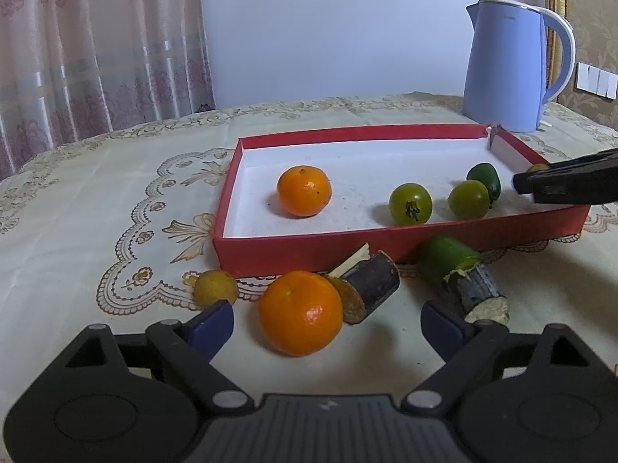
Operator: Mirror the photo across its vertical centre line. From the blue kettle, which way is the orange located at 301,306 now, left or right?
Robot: Right
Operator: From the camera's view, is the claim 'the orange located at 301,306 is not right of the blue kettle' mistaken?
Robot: No
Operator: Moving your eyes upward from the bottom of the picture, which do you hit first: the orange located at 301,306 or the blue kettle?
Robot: The orange
